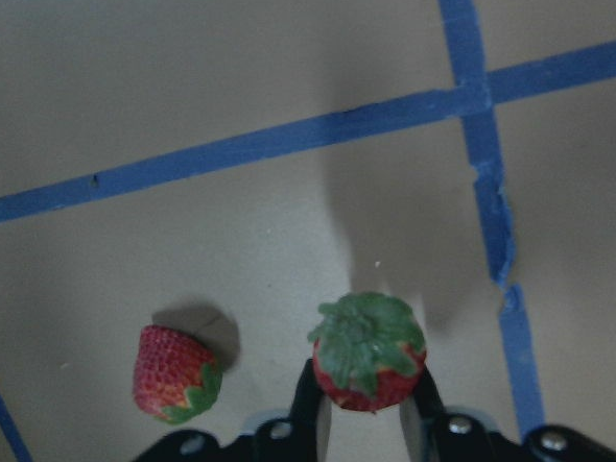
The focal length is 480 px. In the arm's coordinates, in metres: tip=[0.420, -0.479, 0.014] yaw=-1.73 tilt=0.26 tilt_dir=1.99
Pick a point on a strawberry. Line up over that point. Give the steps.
Strawberry: at (368, 354)
Spot straight below the gripper: (369, 357)
Error right in the image: about 0.005 m
Error up in the image: about 0.025 m
Image right, in the arm's axes = (cos(yaw), sin(yaw)) = (cos(-1.73), sin(-1.73)) = (-0.159, -0.987)
Image up, in the arm's axes = (-sin(yaw), cos(yaw)) = (0.987, -0.159)
Move = error right * image right + error up * image up = 0.005 * (-0.159, -0.987) + 0.025 * (0.987, -0.159) = (0.024, -0.009) m
Goal = tip + move = (0.420, -0.479) + (0.024, -0.009) = (0.444, -0.488) m
Length of the move = sqrt(0.024^2 + (-0.009)^2) = 0.026 m
Lined up before the move (within 0.02 m)? 0.026 >= 0.02, so no
